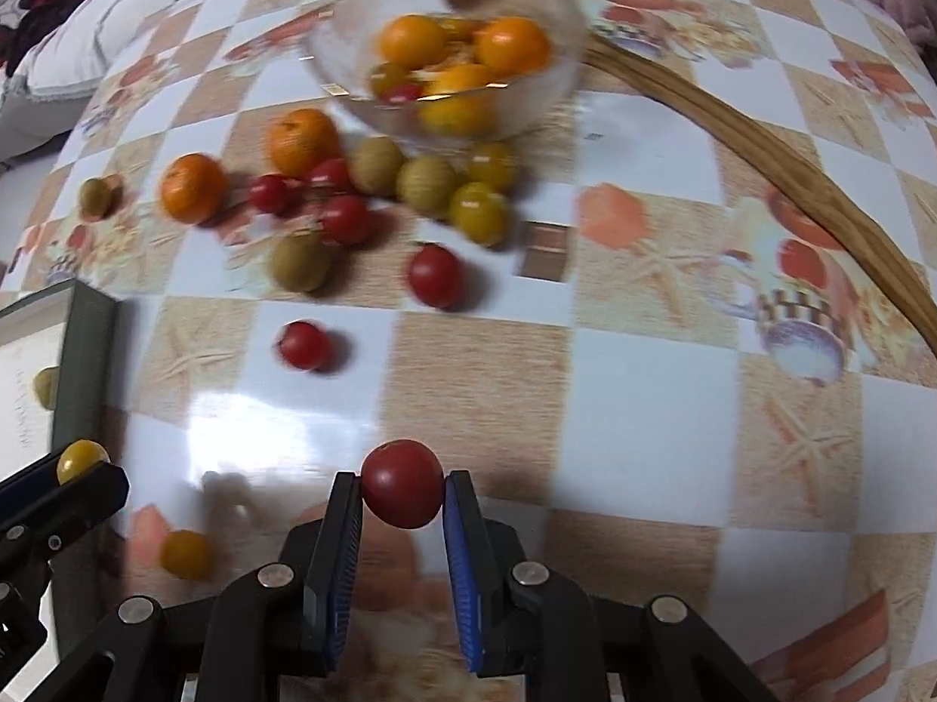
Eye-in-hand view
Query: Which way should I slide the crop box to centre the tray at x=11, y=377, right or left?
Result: Left
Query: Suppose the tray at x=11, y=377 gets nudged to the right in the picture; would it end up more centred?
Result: Yes
